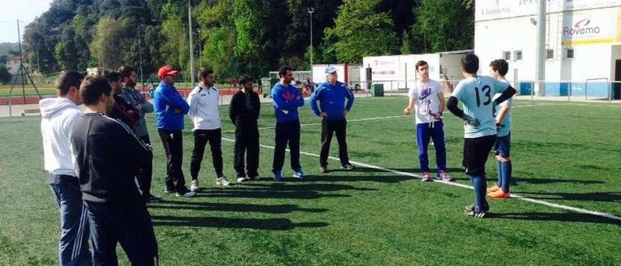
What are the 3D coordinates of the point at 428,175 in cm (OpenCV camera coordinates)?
(193, 70, 846)

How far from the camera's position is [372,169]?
9609 mm

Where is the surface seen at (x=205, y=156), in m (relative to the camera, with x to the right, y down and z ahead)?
(-2.40, 0.54, 11.77)

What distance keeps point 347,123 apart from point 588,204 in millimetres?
11744

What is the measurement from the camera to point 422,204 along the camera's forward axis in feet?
22.9

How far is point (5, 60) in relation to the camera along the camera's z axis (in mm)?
62219

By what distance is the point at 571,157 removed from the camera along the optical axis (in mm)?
10227

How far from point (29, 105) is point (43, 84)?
33.3m

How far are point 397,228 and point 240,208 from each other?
2.29 metres

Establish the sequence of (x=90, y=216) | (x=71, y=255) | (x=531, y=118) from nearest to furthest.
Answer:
(x=90, y=216)
(x=71, y=255)
(x=531, y=118)

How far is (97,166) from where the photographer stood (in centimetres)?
358

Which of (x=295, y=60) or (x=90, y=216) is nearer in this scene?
(x=90, y=216)

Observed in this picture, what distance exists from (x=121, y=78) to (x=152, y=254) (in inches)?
167

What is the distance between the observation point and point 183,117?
7891 mm

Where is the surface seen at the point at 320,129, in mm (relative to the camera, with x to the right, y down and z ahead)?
(318, -116, 16484)

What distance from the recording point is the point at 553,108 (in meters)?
21.9

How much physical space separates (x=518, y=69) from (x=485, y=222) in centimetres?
3115

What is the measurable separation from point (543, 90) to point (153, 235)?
104ft

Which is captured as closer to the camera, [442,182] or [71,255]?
[71,255]

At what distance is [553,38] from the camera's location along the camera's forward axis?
3247 centimetres

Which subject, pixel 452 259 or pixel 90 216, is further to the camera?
pixel 452 259

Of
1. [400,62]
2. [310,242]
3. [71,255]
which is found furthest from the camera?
[400,62]

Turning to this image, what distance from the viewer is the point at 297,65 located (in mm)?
73625
